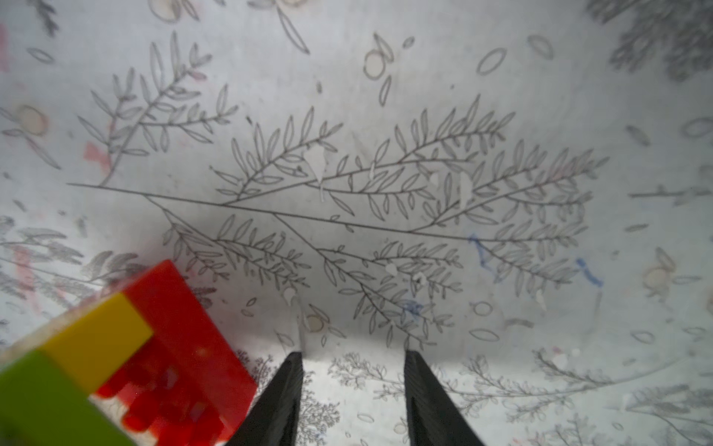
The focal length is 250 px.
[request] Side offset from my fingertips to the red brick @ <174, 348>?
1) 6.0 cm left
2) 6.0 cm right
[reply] 1
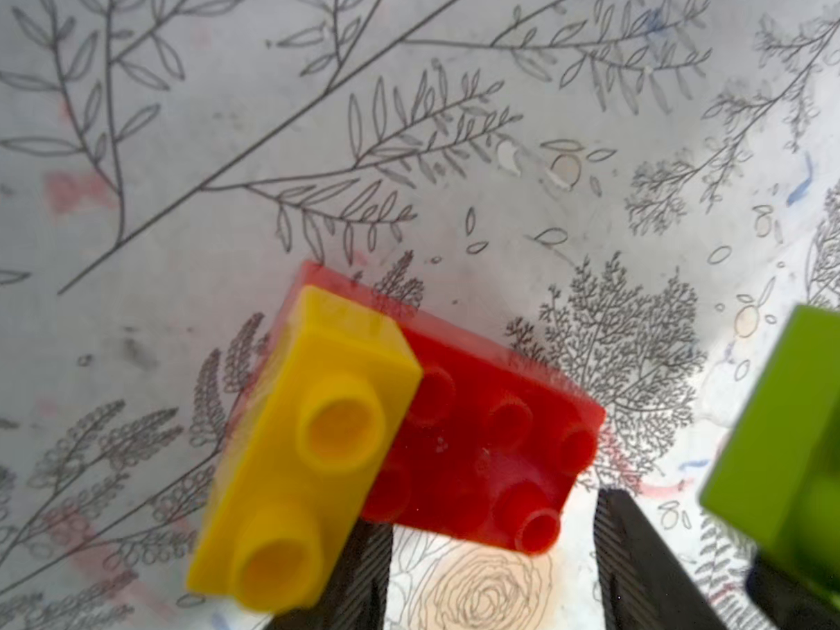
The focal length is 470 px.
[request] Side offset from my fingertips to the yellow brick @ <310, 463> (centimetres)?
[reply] 2.0 cm left
